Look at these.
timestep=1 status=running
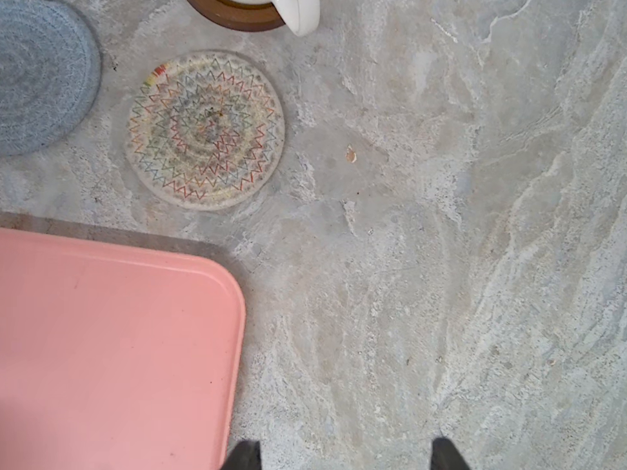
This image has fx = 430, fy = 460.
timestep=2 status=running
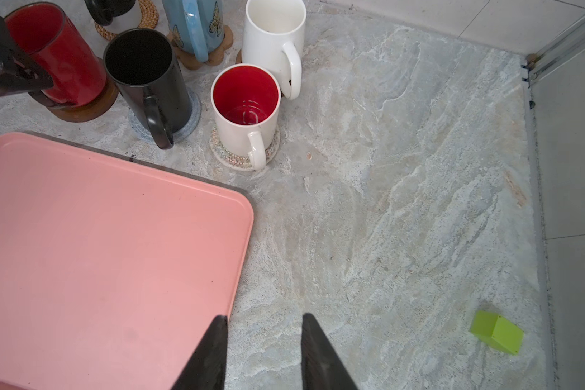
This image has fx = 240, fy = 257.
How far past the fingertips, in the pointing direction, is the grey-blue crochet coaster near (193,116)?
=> 0.32 m
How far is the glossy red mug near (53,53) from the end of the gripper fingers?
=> 0.37 m
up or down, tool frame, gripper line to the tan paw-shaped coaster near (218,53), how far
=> Up by 0.10 m
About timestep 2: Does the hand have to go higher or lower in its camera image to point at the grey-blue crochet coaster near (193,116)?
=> Up
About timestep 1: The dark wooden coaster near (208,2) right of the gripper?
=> No
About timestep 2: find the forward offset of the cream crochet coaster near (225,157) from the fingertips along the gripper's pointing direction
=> 0.28 m
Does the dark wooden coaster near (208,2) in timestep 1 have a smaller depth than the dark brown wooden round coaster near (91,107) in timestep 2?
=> Yes
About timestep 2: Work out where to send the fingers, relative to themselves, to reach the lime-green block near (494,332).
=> Right by 0.28 m / down by 0.17 m / forward by 0.12 m
